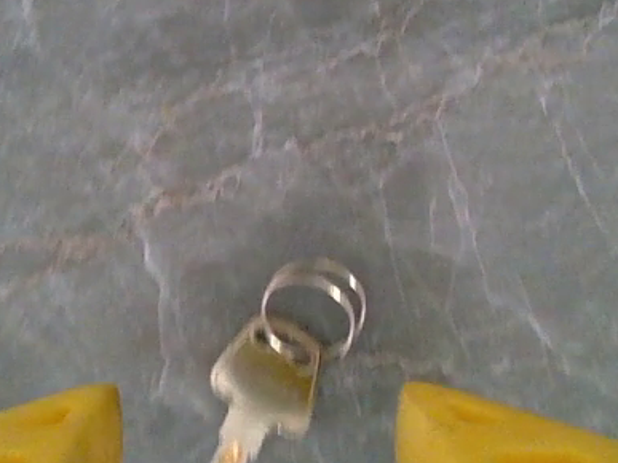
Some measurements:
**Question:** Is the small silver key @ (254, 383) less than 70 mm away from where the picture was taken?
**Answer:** no

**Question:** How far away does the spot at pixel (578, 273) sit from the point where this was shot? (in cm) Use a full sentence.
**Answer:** The spot at pixel (578, 273) is at a depth of 13.6 cm.

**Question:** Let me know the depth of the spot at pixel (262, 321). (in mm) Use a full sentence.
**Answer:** From where the picture was taken, the spot at pixel (262, 321) is about 139 mm away.

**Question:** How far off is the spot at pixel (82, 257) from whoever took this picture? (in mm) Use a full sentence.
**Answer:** The spot at pixel (82, 257) lies at roughly 143 mm from the camera.

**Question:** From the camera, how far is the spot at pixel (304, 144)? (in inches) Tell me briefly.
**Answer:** The spot at pixel (304, 144) sits 5.4 in from the camera.

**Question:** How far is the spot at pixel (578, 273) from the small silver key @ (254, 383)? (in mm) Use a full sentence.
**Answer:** As the crow flies, the spot at pixel (578, 273) to the small silver key @ (254, 383) is 73 mm.

